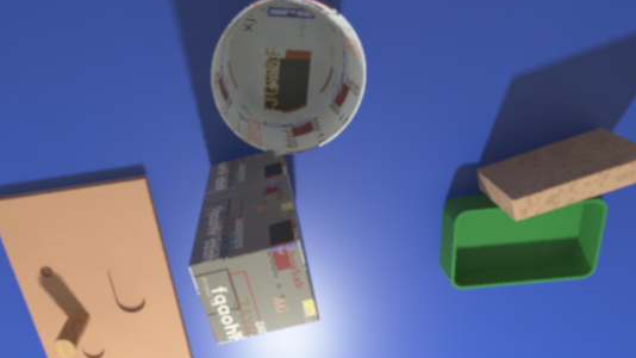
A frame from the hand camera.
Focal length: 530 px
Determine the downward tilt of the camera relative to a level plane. 69°.
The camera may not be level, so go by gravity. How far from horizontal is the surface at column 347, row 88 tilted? 87°.
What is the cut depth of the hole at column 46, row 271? 4 millimeters.
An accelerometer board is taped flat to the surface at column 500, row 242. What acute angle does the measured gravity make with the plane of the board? 90°.
